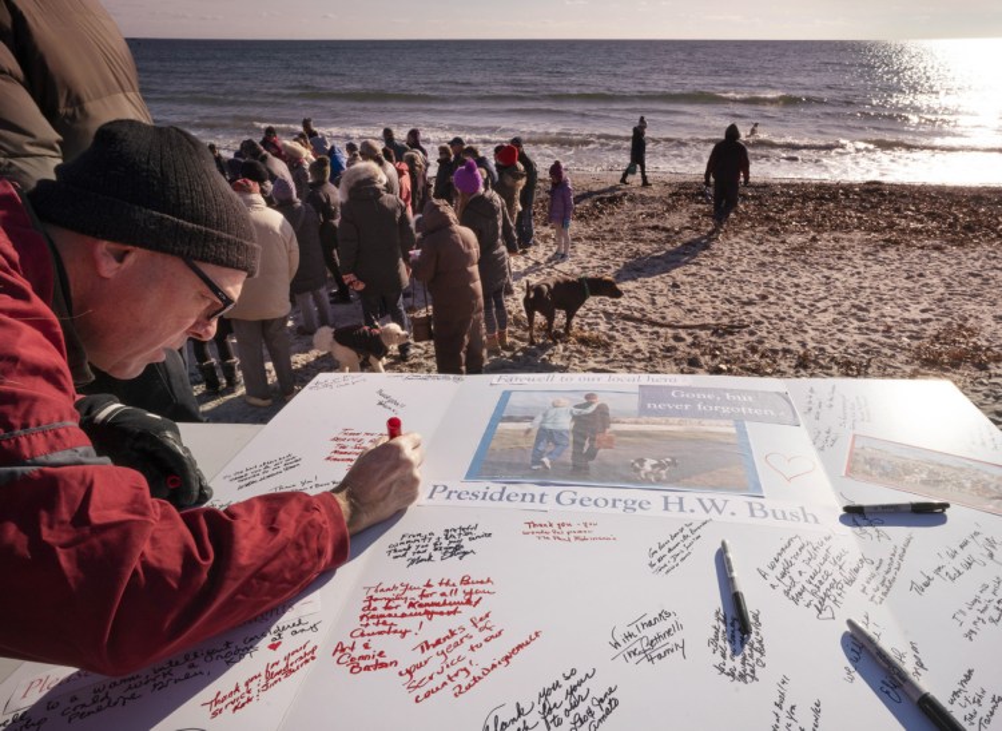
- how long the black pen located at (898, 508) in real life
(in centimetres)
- 13 cm
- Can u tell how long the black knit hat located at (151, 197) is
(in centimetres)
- 20 cm
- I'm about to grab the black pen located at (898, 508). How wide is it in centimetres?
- 1 cm
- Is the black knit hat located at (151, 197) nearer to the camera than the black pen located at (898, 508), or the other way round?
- the black knit hat
